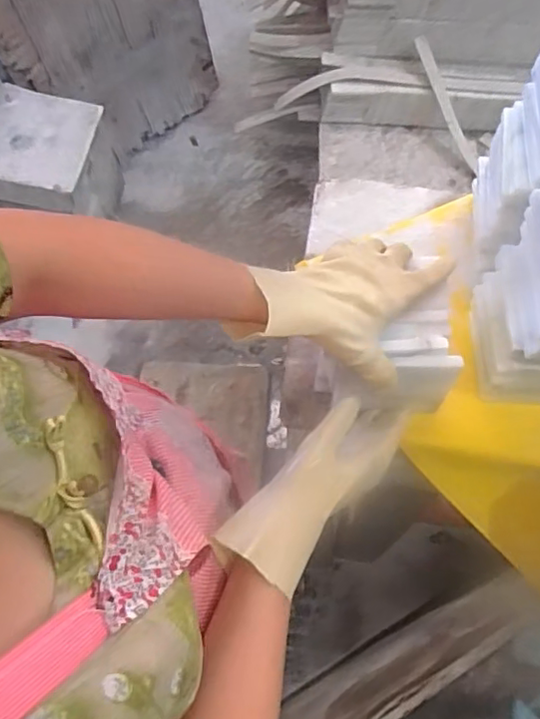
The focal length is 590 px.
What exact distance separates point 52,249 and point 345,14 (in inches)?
48.65

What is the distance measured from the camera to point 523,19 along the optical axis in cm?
123.6

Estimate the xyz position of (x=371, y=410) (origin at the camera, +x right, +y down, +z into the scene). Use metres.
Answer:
(0.096, 0.047, 0.548)

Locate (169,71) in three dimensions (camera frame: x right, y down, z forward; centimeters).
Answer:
(-27.9, -80.5, 160.9)

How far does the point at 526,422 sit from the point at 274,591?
11.73 inches

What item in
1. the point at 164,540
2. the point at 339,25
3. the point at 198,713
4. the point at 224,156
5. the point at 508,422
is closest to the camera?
the point at 164,540

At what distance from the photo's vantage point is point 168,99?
1.703 m

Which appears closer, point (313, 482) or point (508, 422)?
point (313, 482)

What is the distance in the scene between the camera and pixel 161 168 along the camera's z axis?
1750 mm

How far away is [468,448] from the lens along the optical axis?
0.559 meters

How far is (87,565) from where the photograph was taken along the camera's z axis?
0.851ft

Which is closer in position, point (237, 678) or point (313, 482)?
point (237, 678)

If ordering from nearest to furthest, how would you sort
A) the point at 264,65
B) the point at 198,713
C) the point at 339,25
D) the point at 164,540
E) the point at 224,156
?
the point at 164,540
the point at 198,713
the point at 339,25
the point at 264,65
the point at 224,156

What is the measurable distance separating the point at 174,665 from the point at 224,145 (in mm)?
1685

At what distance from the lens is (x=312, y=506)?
442 mm

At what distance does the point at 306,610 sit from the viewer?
122.1 cm

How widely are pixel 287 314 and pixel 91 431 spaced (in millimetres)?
163

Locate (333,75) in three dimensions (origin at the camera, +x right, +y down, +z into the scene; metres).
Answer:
(0.152, -0.673, 1.355)

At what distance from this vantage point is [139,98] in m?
1.639

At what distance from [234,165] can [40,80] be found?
557mm

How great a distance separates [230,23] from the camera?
1969 mm

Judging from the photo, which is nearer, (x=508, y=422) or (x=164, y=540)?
(x=164, y=540)

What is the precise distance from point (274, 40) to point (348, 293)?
1223 millimetres
